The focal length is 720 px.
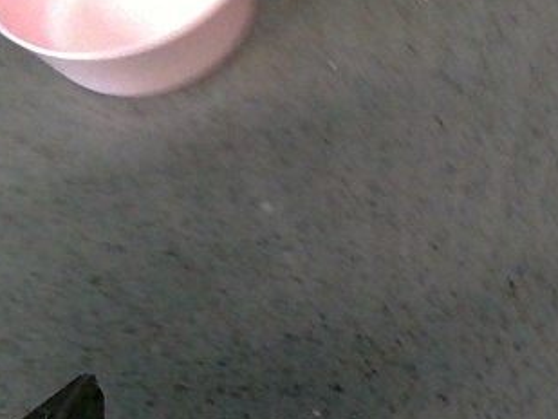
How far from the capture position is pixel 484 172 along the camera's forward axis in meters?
0.278

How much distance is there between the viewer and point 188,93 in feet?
1.047

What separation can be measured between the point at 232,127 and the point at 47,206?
8.2 centimetres

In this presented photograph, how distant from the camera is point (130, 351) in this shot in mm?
270

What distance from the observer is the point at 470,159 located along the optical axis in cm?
28.2

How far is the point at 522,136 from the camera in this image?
0.928ft

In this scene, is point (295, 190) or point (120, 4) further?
point (120, 4)

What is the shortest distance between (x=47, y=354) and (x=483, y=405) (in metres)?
0.160

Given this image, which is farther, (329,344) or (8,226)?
(8,226)

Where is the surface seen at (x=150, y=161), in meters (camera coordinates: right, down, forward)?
(-0.053, -0.020, 0.306)

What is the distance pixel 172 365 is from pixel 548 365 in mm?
134

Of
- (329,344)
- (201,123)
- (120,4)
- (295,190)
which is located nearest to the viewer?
(329,344)

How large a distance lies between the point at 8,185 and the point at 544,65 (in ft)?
0.757

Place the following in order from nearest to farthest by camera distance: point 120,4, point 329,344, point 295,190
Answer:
point 329,344 → point 295,190 → point 120,4

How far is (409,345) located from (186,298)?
8.5cm

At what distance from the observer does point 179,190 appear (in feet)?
0.977

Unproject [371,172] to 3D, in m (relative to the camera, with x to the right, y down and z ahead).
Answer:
(0.037, -0.015, 0.287)

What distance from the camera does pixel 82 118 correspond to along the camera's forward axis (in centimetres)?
32.2

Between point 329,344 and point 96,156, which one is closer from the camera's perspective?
point 329,344

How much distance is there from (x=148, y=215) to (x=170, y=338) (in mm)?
53

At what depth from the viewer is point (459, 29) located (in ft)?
1.022

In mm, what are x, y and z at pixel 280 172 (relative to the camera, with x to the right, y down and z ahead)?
(1, -15, 294)

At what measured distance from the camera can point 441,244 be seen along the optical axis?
268mm
